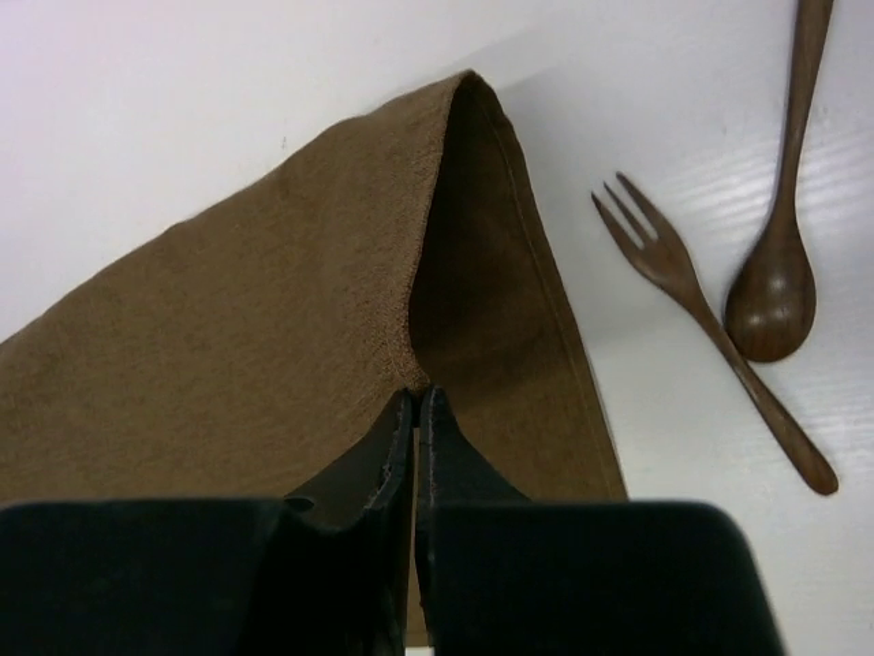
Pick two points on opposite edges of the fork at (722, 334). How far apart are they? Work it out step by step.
Real size ~ 16.0 cm
Opposite edges: (603, 185), (835, 475)
Apparent size = sqrt((835 - 603)**2 + (475 - 185)**2) = 371 px
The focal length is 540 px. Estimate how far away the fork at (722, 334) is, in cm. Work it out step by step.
Distance = focal length * real size / apparent size = 540 * 16.0 / 371 = 23.3 cm
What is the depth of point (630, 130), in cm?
24.1
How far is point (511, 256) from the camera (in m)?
0.260
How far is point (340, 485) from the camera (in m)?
0.082
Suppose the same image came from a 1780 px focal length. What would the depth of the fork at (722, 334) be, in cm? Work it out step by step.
Distance = focal length * real size / apparent size = 1780 * 16.0 / 371 = 76.8 cm
